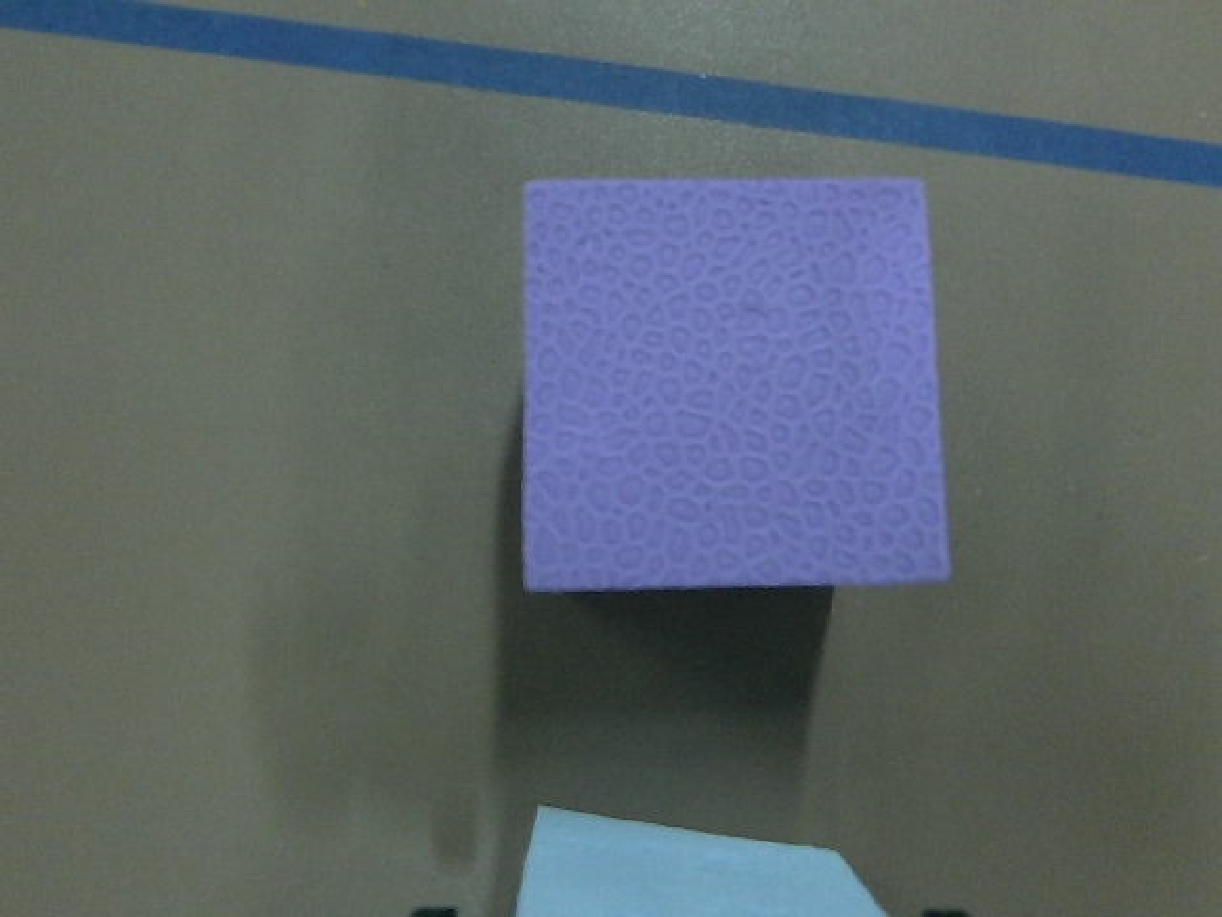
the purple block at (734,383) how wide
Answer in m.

approximately 0.060 m

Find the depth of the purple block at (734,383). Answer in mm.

approximately 128 mm

